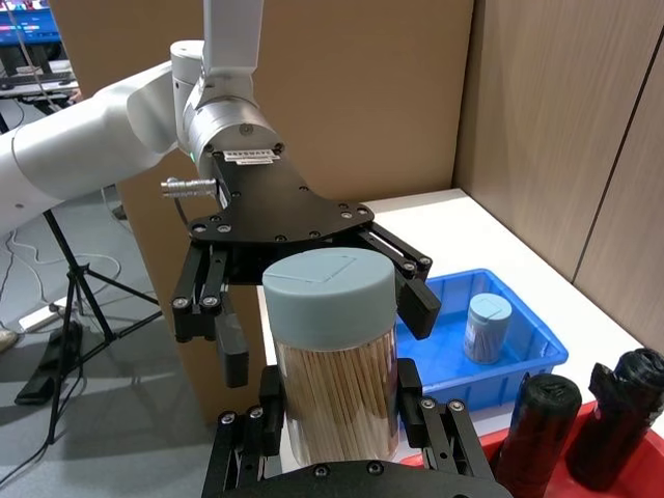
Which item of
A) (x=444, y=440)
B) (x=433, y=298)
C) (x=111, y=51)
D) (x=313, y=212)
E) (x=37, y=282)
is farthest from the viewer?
(x=37, y=282)

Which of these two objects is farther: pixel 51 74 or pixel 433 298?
pixel 51 74

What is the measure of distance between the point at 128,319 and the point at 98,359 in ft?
0.64

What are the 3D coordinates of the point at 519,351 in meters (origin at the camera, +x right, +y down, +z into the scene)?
(0.248, 0.134, 0.532)

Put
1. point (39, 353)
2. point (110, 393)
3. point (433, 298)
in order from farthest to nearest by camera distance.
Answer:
point (39, 353), point (110, 393), point (433, 298)

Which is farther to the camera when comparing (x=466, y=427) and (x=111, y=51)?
(x=111, y=51)

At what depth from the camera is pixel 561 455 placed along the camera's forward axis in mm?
427

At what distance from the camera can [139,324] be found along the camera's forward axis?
146.1 centimetres

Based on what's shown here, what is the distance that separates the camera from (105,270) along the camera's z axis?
187.7 cm

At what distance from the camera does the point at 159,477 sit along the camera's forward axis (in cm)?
107.3

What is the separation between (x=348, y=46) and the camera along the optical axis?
2.493 feet

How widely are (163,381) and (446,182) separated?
1.07 m

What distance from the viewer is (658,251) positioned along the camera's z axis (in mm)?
511

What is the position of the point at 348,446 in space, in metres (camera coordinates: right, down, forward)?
(0.006, 0.070, 0.144)

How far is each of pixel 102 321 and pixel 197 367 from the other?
53.2 cm

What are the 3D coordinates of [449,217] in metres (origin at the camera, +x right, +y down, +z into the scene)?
(0.252, -0.067, 0.860)

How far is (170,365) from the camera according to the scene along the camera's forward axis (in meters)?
1.38

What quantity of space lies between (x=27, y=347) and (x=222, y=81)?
5.612ft

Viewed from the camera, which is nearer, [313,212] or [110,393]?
[313,212]

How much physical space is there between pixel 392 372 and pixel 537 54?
69.9 centimetres

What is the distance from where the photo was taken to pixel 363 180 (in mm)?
917

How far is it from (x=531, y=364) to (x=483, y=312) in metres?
0.08

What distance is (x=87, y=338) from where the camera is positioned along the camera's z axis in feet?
5.01
